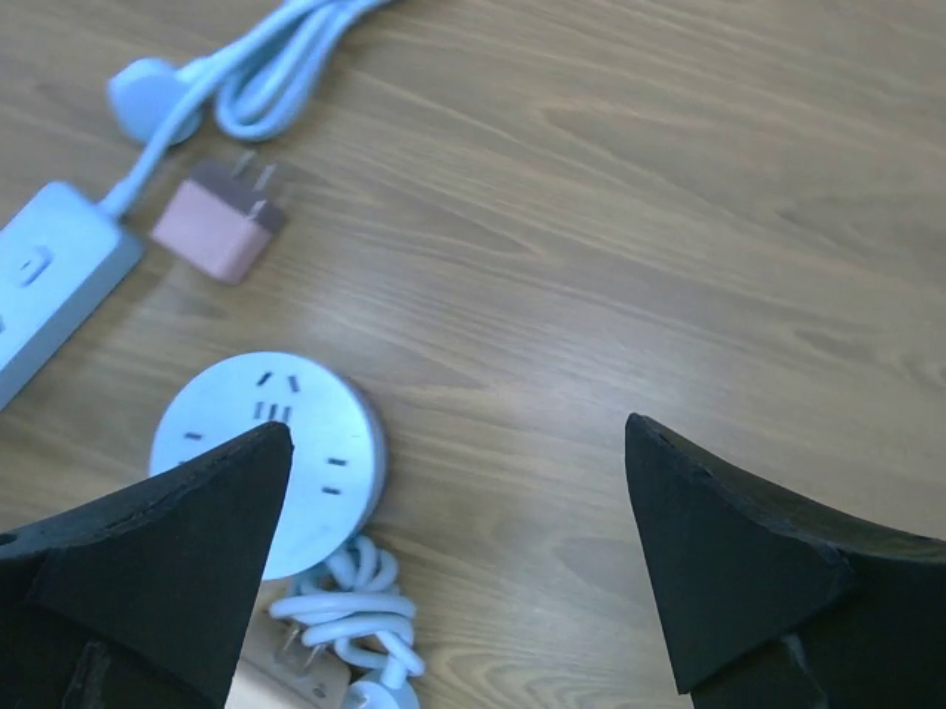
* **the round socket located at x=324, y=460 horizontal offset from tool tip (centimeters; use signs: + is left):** +6.1
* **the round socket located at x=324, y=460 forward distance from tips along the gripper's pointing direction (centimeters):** 4.9
